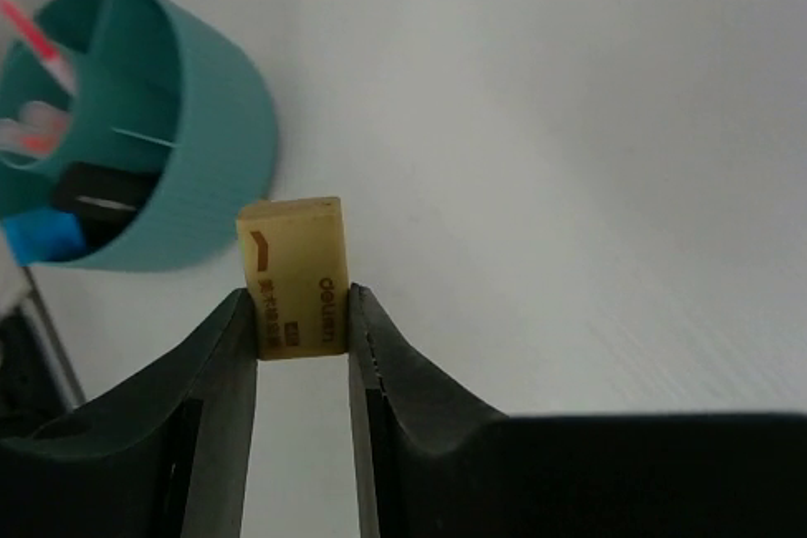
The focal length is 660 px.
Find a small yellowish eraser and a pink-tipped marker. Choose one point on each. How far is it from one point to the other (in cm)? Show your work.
Small yellowish eraser: pixel (293, 242), depth ~ 13.6 cm
Pink-tipped marker: pixel (28, 30), depth ~ 29.1 cm
Offset in the image plane ~ 15.5 cm
Depth offset = 29.1 - 13.6 = 15.5 cm
Total distance = sqrt(offset in the image plane**2 + depth offset**2) = sqrt(15.5**2 + 15.5**2) = 21.9 cm
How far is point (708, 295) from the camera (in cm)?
26.3
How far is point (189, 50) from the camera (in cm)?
29.8
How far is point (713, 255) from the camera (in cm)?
26.4
